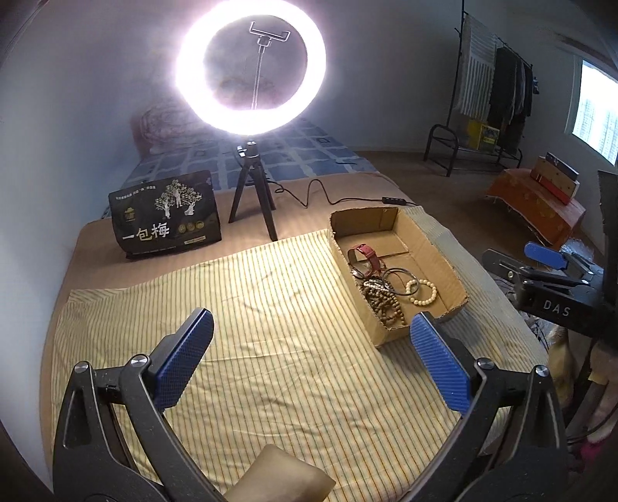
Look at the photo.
The estimated depth of the surface at [116, 279] from the camera is 0.371 m.
Seen from the camera, the black printed bag at [166, 216] lies at a depth of 0.412 m.
The tripod at [253, 153] and the black printed bag at [166, 216] sit about 0.214 m from each other.
Checking the tripod at [253, 153] against the surface at [155, 153], the one with less depth is the tripod at [253, 153].
